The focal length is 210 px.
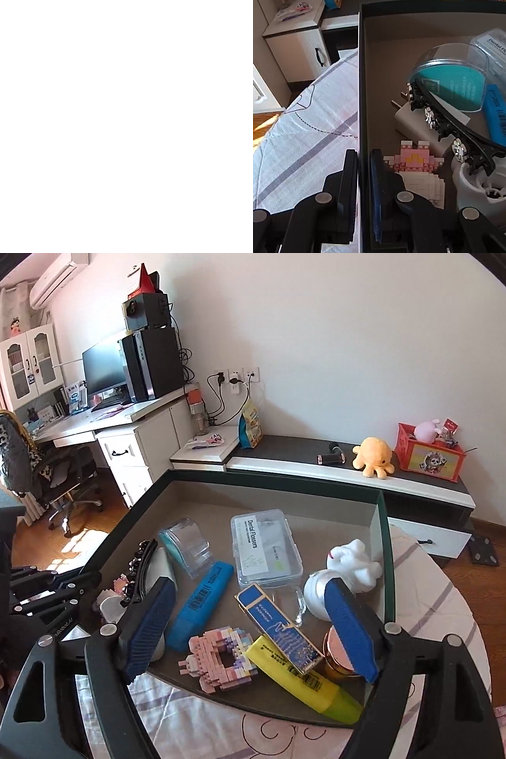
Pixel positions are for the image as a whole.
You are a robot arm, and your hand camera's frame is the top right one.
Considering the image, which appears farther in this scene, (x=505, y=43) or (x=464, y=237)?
(x=505, y=43)

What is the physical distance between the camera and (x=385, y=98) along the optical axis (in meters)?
0.20

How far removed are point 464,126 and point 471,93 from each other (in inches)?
1.71

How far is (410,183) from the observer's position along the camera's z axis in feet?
0.42

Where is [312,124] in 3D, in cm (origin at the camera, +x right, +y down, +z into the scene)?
(-6.2, -0.1, 19.3)

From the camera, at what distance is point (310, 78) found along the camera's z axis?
112.4cm

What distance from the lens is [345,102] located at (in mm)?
205

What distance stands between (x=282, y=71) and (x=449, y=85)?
3.667 feet

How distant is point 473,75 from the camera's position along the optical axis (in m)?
0.15

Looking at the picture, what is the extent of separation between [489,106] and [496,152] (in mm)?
70

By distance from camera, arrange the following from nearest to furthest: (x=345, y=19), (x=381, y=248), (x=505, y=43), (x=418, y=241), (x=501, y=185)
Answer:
(x=418, y=241)
(x=381, y=248)
(x=501, y=185)
(x=505, y=43)
(x=345, y=19)

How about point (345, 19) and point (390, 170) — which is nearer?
point (390, 170)

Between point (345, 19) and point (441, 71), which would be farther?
point (345, 19)

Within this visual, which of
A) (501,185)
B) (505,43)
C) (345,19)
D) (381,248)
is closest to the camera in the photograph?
(381,248)

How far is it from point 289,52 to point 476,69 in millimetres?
1024

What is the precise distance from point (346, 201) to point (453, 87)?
126mm

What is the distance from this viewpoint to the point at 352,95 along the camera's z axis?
209 millimetres

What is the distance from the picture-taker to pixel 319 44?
92.4 cm

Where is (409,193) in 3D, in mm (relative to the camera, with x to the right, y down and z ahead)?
(13, 28, 85)

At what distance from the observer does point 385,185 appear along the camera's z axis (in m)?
0.09

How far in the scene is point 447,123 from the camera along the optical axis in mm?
135

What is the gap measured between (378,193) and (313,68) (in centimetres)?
108.8

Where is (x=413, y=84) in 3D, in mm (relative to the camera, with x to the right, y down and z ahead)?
(26, -32, 161)
